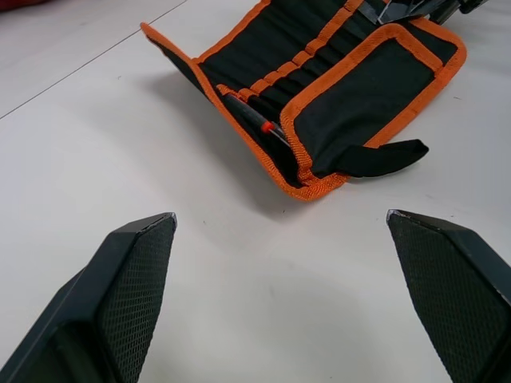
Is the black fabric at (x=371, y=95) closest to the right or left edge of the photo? Right.
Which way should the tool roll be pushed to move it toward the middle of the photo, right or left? Left.
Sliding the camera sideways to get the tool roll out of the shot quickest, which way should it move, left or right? Left.
